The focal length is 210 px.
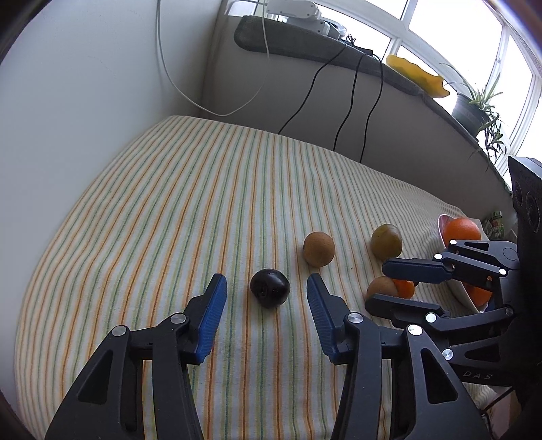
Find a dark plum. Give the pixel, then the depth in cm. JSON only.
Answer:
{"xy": [270, 287], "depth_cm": 11.7}

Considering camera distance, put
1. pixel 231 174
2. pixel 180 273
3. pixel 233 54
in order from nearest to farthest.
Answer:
pixel 180 273, pixel 231 174, pixel 233 54

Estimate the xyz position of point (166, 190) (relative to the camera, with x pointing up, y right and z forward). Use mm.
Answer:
(30, -88, 166)

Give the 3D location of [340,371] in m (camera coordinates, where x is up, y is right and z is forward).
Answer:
(-0.094, 0.047, 0.101)

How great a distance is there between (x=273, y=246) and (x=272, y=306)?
0.05m

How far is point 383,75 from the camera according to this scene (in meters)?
0.31

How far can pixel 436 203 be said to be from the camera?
0.32 metres

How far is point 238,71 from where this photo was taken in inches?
13.52

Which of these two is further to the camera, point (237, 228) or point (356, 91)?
point (356, 91)

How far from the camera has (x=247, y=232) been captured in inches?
6.28

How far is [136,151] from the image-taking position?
190 mm

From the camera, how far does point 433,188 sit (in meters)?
0.50

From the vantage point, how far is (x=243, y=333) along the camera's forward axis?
108 mm

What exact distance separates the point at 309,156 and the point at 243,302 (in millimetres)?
213

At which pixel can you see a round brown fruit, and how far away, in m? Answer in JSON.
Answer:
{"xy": [318, 249], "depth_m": 0.147}

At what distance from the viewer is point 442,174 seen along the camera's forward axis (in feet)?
1.51

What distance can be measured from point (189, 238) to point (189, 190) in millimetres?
51

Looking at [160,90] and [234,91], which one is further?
[234,91]

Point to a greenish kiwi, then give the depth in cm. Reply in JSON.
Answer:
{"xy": [386, 241], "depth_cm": 16.6}

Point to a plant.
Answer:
(481, 105)

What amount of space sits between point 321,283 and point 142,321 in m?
0.10
